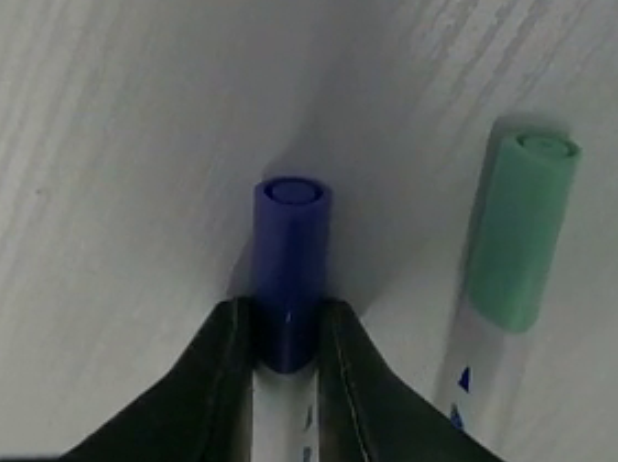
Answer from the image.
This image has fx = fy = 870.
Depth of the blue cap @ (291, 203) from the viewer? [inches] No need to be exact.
The z-distance from the camera to the blue cap @ (291, 203) is 5 in.
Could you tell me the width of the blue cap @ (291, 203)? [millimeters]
In reality, the blue cap @ (291, 203) is 12 mm wide.
